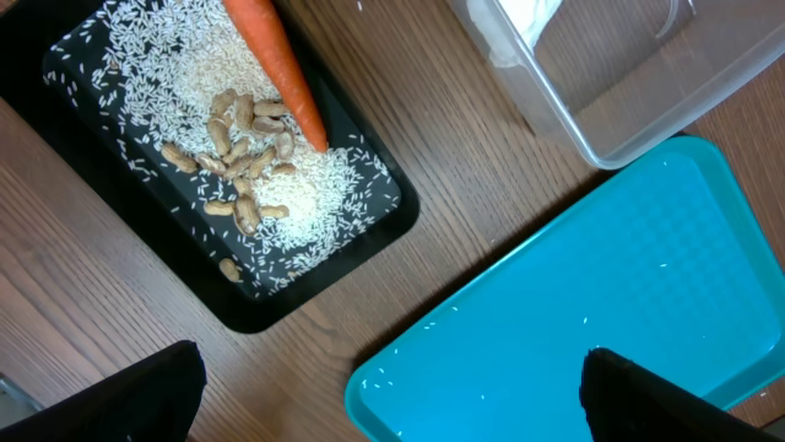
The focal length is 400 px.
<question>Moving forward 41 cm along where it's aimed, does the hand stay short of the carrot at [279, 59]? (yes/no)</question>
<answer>No.</answer>
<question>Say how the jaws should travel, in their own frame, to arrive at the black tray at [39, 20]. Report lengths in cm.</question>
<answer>24.4 cm left, 7.7 cm up, 23.5 cm forward.</answer>
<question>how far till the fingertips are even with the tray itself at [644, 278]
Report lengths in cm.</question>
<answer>About 25.3 cm.</answer>
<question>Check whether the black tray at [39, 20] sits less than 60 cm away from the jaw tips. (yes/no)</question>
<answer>Yes.</answer>
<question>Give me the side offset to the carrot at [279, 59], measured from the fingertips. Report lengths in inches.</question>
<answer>3.2 in left.</answer>
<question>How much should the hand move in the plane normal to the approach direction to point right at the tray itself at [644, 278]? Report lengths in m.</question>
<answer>0.245 m right, 0.147 m down.</answer>
